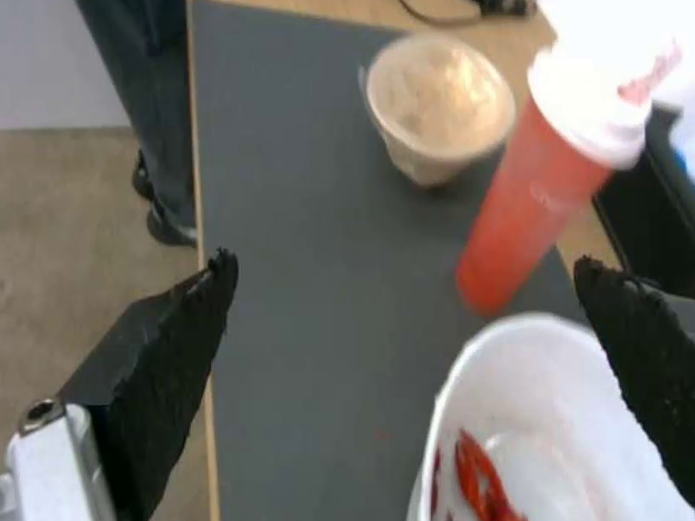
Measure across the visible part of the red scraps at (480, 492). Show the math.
Actual size ≈ 3.0 cm
Edge pixels: (466, 501), (501, 480)
Size in pixels = √((501 - 466)² + (501 - 480)²) = 41 px
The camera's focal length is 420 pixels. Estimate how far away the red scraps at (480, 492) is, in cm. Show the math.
Depth = focal length × actual size / size in pixels = 420 × 3.0 / 41 = 30.7 cm
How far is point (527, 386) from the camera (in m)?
0.336
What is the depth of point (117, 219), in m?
1.198
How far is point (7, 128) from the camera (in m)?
1.232
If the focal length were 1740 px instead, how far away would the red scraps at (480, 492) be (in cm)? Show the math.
Depth = focal length × actual size / size in pixels = 1740 × 3.0 / 41 = 127.3 cm
